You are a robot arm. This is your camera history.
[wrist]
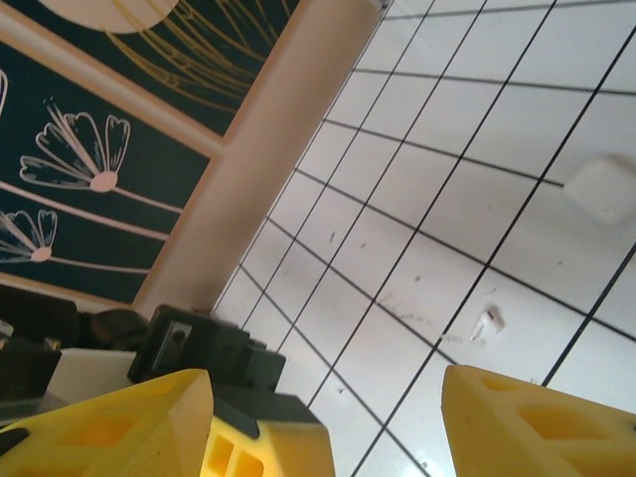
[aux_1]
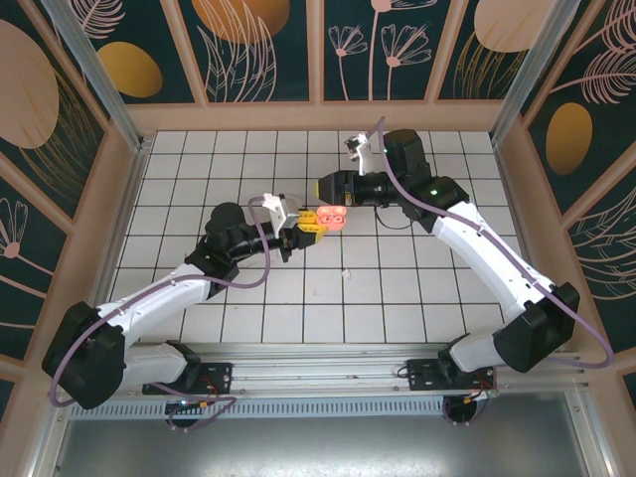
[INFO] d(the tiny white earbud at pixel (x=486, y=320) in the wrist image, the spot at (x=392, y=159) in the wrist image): 26.0cm
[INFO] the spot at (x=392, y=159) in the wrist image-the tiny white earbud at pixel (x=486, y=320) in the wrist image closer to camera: the tiny white earbud at pixel (x=486, y=320) in the wrist image
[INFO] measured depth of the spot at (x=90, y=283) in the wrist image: 66.3cm
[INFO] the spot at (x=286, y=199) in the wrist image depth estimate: 69.0cm
